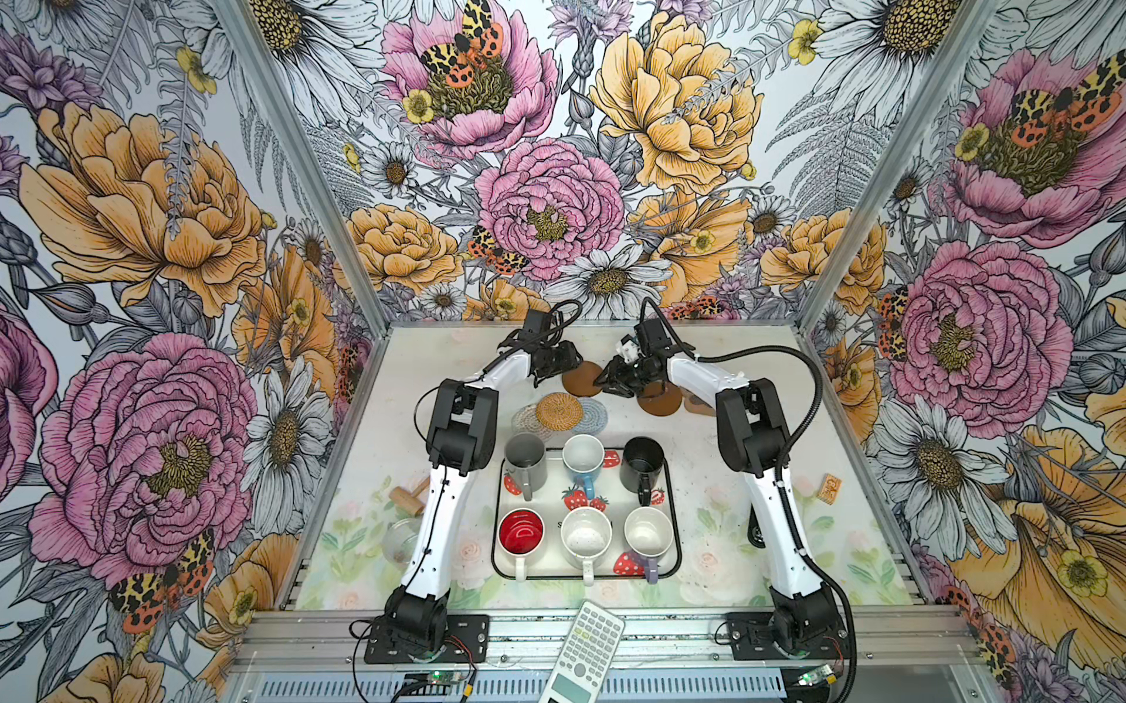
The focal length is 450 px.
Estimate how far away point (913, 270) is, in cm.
89.3
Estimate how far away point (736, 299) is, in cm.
124.2
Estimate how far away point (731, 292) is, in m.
1.222
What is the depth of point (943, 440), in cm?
81.9
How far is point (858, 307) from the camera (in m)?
1.068
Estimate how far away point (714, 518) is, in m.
0.892
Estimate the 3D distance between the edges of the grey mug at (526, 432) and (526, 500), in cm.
13.0
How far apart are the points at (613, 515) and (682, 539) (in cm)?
16.8
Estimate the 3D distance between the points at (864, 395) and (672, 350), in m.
0.527
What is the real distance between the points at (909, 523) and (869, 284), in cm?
52.4
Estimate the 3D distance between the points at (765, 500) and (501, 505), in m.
0.496
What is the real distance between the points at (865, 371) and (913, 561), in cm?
40.5
